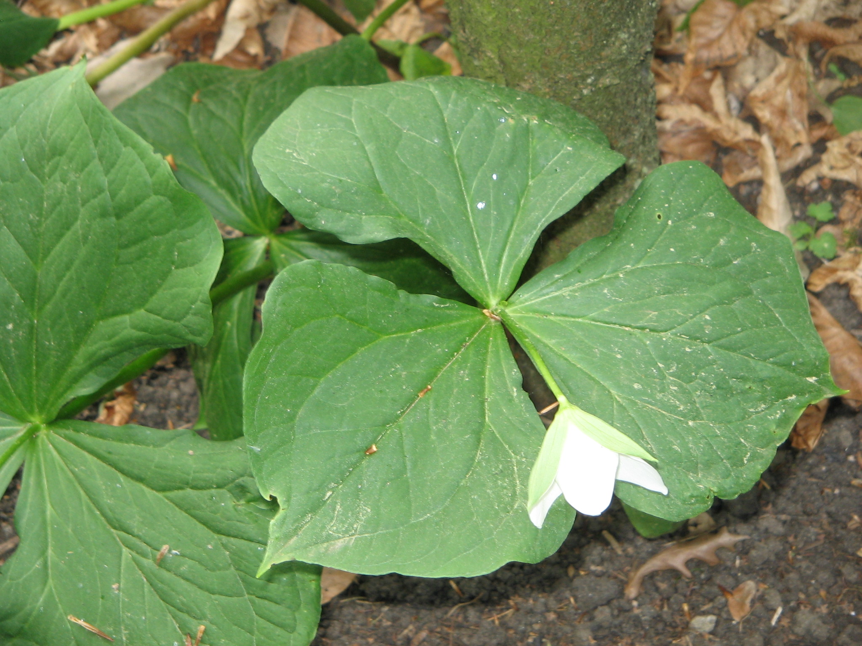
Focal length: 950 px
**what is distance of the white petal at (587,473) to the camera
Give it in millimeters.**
roughly 319 mm

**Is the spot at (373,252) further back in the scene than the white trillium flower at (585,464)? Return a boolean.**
true

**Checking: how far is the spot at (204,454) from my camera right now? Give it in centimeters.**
roughly 39.4 cm

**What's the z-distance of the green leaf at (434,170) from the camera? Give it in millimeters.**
roughly 381 mm

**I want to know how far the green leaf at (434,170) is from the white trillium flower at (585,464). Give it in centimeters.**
roughly 13.5 cm

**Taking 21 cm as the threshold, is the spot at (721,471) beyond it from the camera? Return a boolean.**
true

